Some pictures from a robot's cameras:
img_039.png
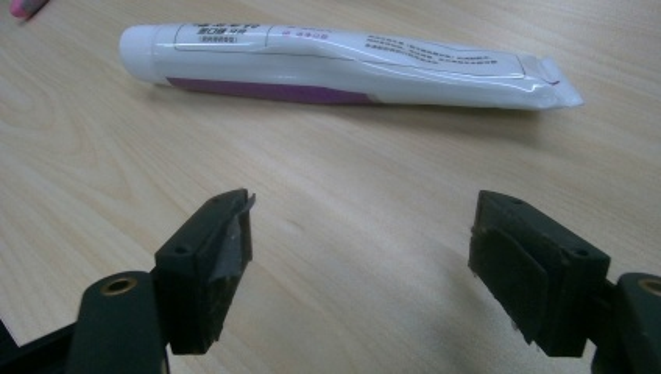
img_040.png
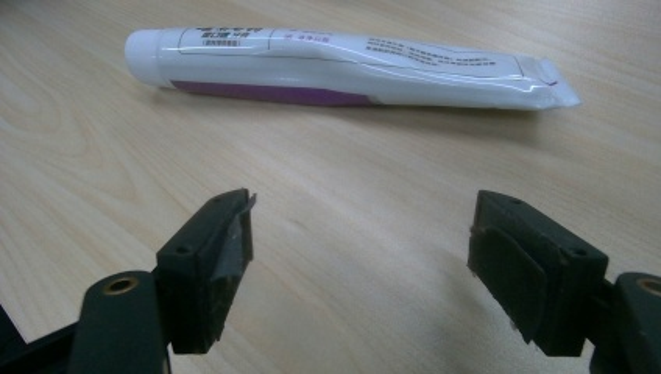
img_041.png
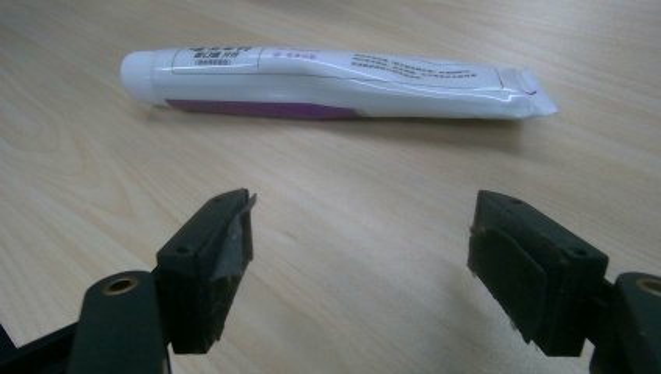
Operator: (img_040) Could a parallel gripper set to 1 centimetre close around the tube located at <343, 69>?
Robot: No
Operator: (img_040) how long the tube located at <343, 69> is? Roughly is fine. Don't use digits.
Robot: Twenty centimetres
